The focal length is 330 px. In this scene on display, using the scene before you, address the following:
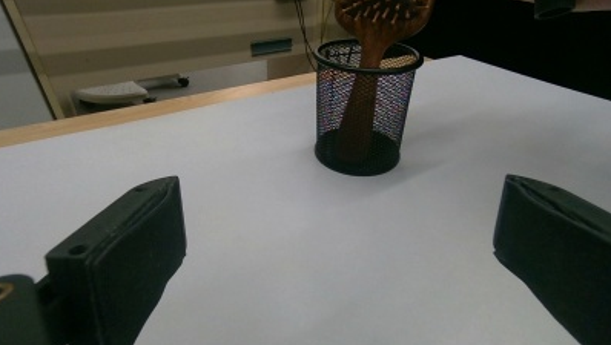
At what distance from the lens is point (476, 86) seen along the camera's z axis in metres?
0.489

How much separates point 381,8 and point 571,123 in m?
0.296

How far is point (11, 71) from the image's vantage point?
3.460ft

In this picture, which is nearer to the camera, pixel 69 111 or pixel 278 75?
pixel 69 111

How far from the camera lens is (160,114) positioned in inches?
17.05

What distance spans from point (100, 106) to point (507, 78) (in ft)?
6.065

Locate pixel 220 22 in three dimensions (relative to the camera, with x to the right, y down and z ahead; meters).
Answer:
(-0.347, -0.612, 1.340)

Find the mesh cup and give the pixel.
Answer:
(367,106)

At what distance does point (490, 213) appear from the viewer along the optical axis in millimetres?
260

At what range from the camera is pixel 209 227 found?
240mm

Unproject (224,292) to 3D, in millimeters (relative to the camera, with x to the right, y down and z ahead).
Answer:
(-48, 71, 197)

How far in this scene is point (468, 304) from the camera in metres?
0.194

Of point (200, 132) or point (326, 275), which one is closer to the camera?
point (326, 275)

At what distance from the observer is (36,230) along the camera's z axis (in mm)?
233

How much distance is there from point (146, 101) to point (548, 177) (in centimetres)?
186.8

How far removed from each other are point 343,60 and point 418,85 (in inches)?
9.17

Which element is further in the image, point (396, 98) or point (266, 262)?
point (396, 98)

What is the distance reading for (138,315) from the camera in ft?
0.220
